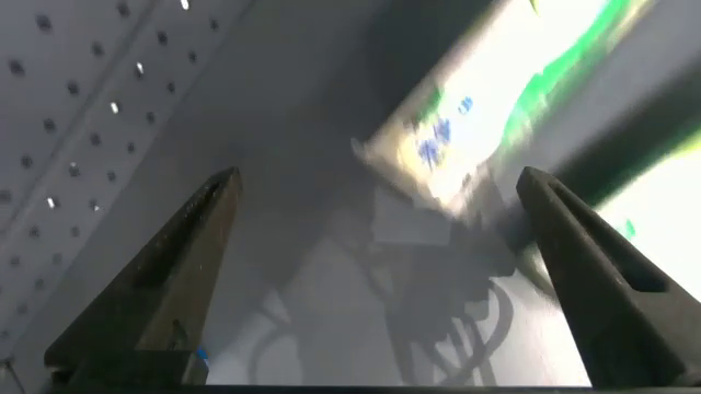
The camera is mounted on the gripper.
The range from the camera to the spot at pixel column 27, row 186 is 203 millimetres.
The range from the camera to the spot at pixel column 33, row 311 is 267 millimetres.
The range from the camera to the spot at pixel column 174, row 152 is 237 millimetres.
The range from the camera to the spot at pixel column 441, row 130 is 132 millimetres.
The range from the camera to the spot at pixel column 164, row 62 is 211 millimetres.
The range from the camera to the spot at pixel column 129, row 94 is 210 millimetres.
